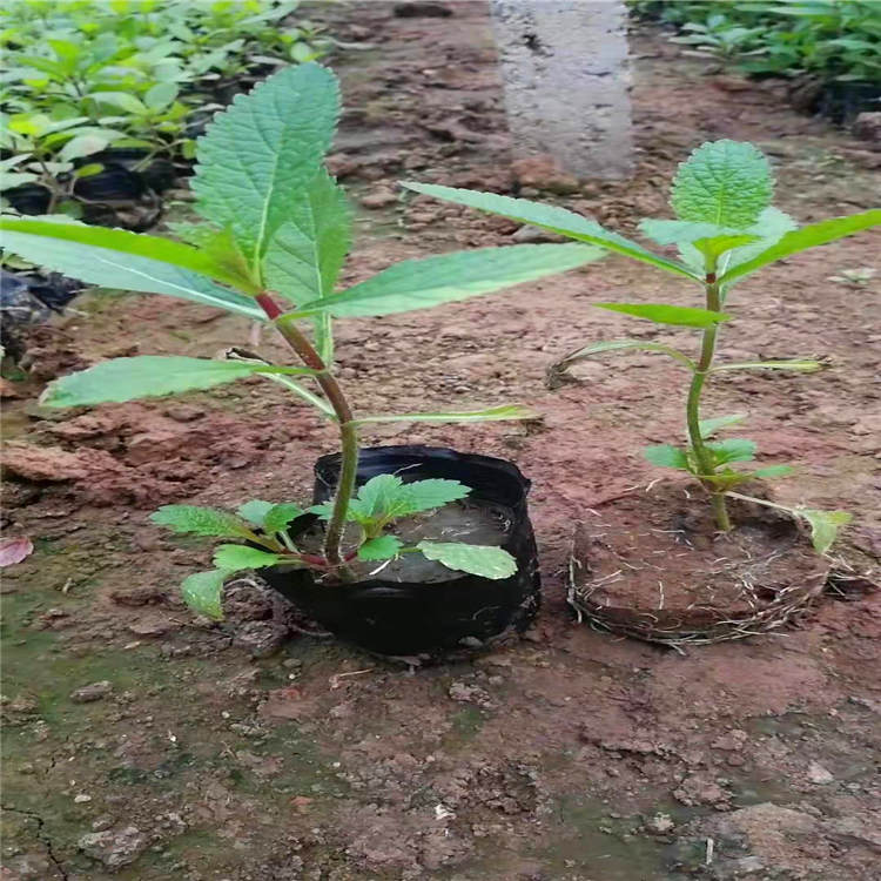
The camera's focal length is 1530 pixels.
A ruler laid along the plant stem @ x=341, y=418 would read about 4.0 inches.
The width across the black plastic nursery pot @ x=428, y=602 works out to 3.7 inches.
